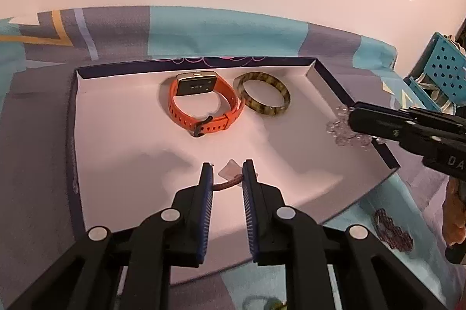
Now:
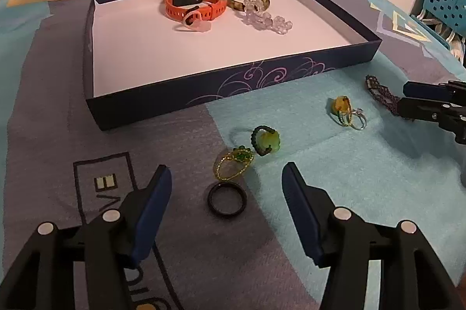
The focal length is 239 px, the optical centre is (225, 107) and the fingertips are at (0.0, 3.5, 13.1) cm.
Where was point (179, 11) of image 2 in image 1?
[187, 119]
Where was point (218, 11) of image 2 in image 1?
[234, 120]
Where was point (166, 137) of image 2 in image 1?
[179, 308]
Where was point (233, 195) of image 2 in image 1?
out of view
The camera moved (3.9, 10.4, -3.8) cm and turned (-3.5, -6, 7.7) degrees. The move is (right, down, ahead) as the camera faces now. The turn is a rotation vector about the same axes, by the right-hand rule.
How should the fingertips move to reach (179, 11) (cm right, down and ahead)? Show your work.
Match in image 1: (187, 119)
Lens distortion: too large to triangulate
Depth by eye ≈ 23.9 cm
Right of the camera ≈ -4.9 cm
Down from the camera ≈ -10.3 cm
Offset = (right, down, depth) - fingertips = (-4.9, -10.3, 23.9) - (0.0, 3.5, 13.1) = (-4.9, -13.8, 10.8) cm
Between the fingers? no
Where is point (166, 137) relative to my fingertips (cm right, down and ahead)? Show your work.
Match in image 1: (179, 308)
Lens distortion: too large to triangulate
Depth by eye ≈ 15.5 cm
Right of the camera = (x - centre x) · depth / focal length = (166 - 225) · 15.5 / 239 = -3.8 cm
Down from the camera = (y - centre y) · depth / focal length = (137 - 107) · 15.5 / 239 = 1.9 cm
Offset = (right, down, depth) - fingertips = (-3.8, 1.9, 15.5) - (0.0, 3.5, 13.1) = (-3.8, -1.6, 2.4) cm
Between the fingers? no
